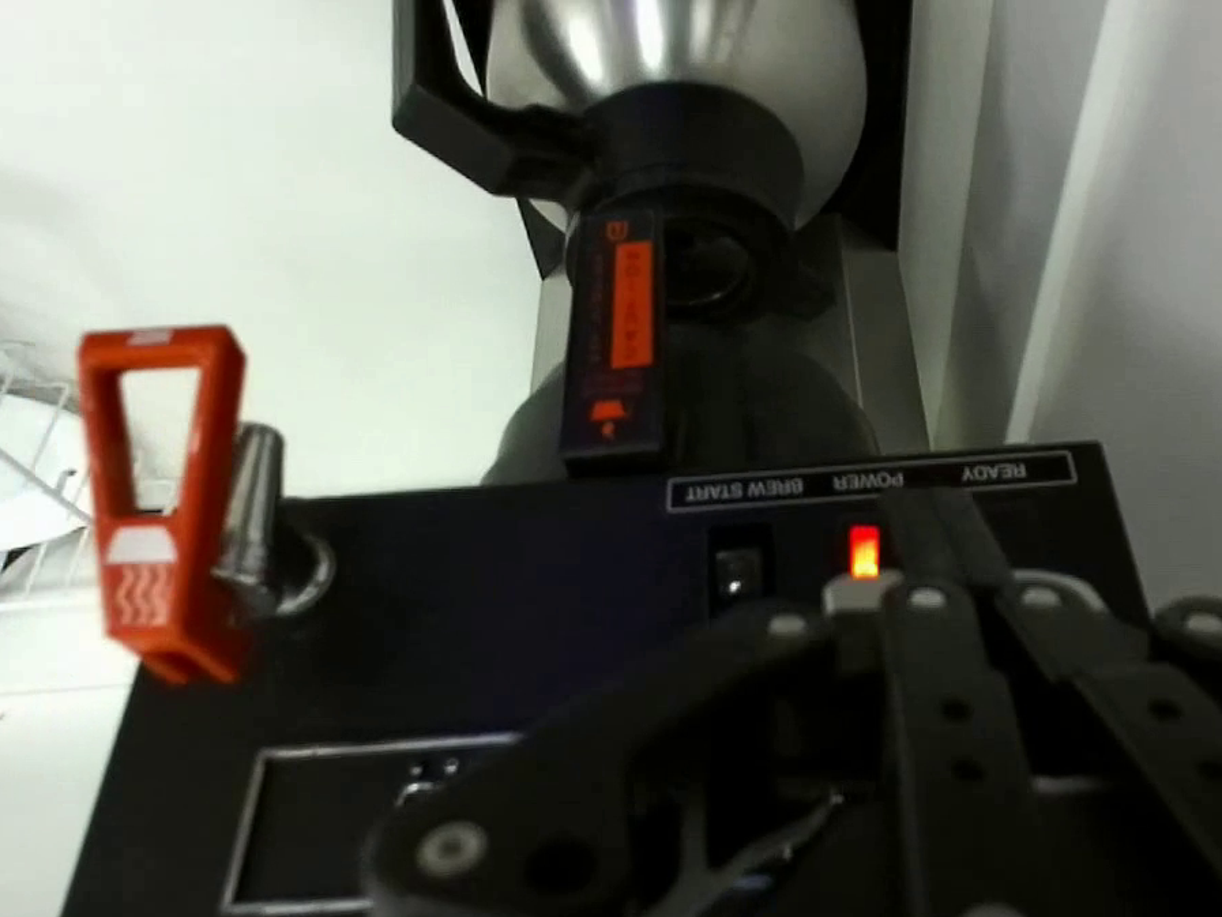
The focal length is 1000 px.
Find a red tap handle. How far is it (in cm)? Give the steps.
Pixel: (166, 602)
Edges: (160, 328), (169, 681)
Span in pixels = √((169 - 160)² + (681 - 328)²) = 353 px
Physical span ≈ 6.3 cm
Distance from the camera = focal length × physical span / span in pixels = 1000 × 6.3 / 353 = 17.8 cm
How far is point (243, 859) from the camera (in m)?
0.184
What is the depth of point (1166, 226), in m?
0.343
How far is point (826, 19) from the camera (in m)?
0.407
